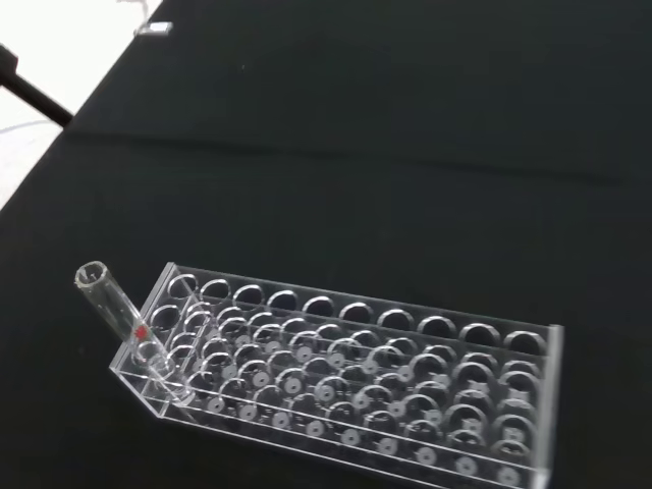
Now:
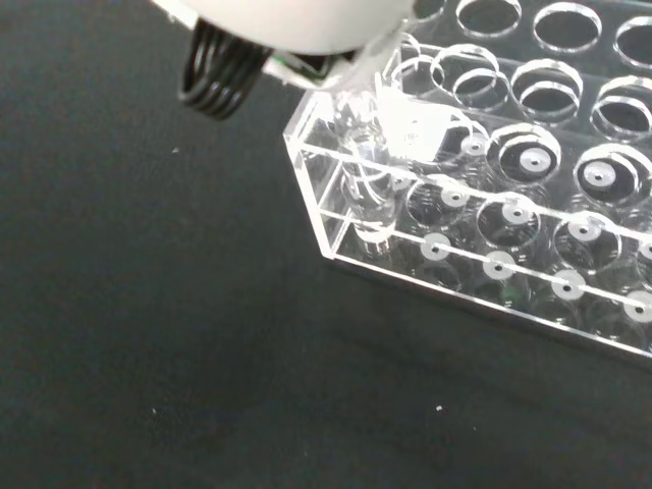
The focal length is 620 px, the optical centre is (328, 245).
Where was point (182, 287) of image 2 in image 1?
[78, 442]
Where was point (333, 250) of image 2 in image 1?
[161, 414]
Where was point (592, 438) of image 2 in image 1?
out of view
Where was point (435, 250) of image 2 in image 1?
[217, 408]
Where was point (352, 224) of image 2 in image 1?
[174, 396]
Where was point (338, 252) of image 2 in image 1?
[165, 415]
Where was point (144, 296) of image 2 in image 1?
[56, 450]
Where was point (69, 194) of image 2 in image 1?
[16, 389]
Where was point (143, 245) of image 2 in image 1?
[57, 418]
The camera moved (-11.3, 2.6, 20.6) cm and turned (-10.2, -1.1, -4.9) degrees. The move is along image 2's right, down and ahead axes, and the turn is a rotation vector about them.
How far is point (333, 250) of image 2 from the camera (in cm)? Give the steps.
Match in image 1: (161, 414)
Lens distortion: small
Without the rotation = (161, 414) rotated by (10.2, 1.1, 4.9) degrees = (170, 286)
Parallax in x = 170 - 333 = -163 px
Pixels from centre = 170 - 328 = -158 px
Depth = (focal length * move right - pixels from centre * move ahead) / parallax = (620 * (-11.3) - (-158) * 20.6) / (-163) = (-7006 - (-3254.8)) / (-163) = -3751.2 / (-163) = 23.0 cm
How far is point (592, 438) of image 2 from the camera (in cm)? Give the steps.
Match in image 1: out of view, so can't triangulate
Estimated depth ≈ 19.9 cm
